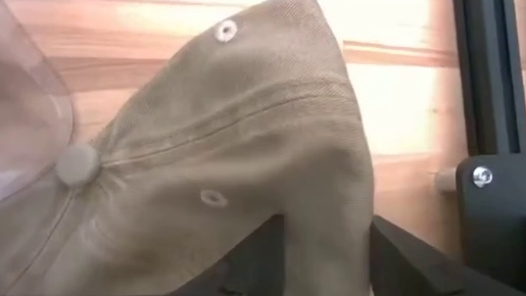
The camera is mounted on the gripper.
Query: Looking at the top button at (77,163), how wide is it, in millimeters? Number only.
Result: 16
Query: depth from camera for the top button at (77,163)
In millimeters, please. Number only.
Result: 120
